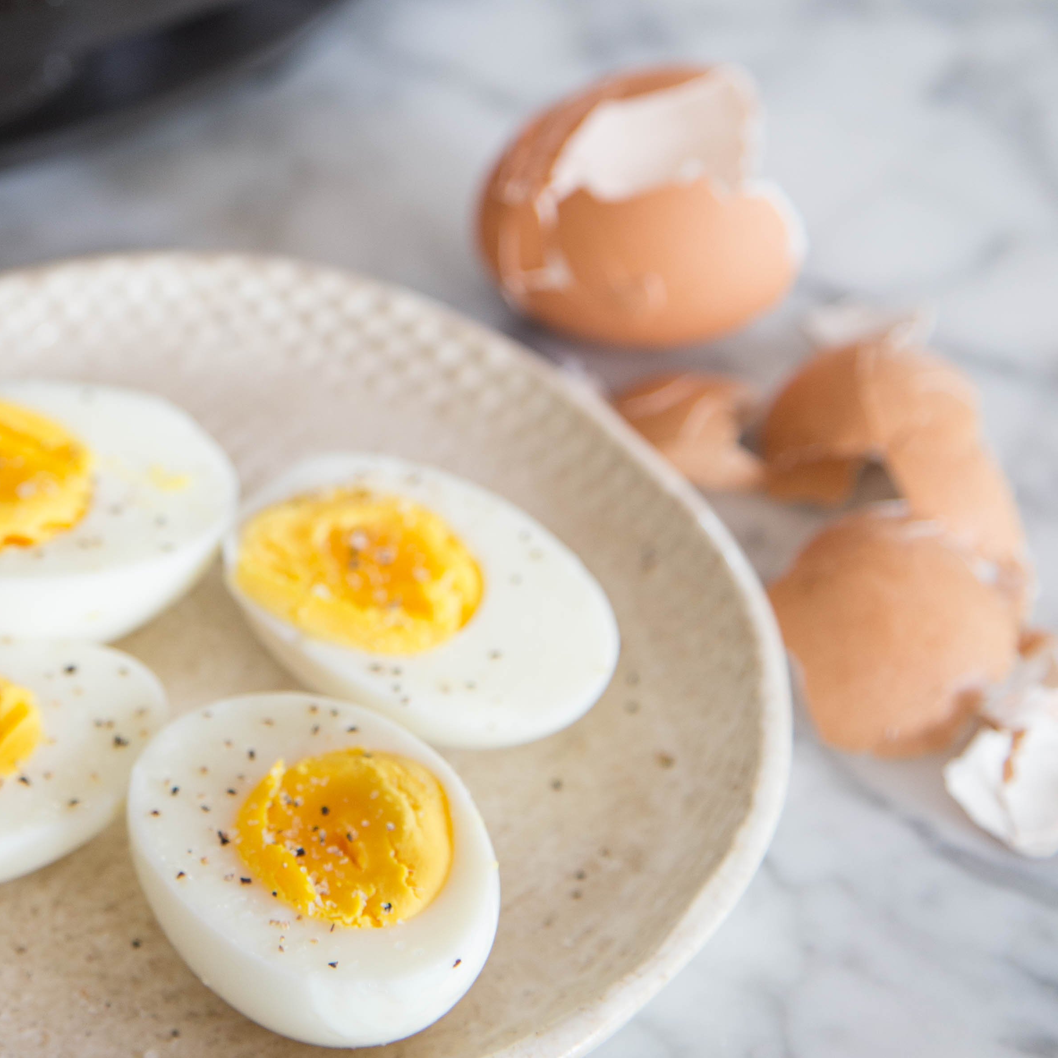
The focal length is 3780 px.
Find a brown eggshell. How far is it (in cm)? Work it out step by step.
Location: (630, 237)
Endpoints: (484, 193), (790, 286)
Size in the image = √((790 - 484)² + (286 - 193)²) = 320 px
Physical size ≈ 4.9 cm
Distance = focal length × physical size / size in the image = 3780 × 4.9 / 320 = 57.9 cm
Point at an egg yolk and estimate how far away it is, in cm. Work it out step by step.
Location: (359, 570)
Endpoints: (242, 545), (479, 596)
Size in the image = √((479 - 242)² + (596 - 545)²) = 242 px
Physical size ≈ 3.4 cm
Distance = focal length × physical size / size in the image = 3780 × 3.4 / 242 = 53.1 cm
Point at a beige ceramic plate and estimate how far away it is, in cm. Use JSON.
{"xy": [73, 939], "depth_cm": 50.1}
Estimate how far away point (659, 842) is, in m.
0.509
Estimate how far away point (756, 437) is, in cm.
58.9
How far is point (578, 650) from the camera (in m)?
0.523
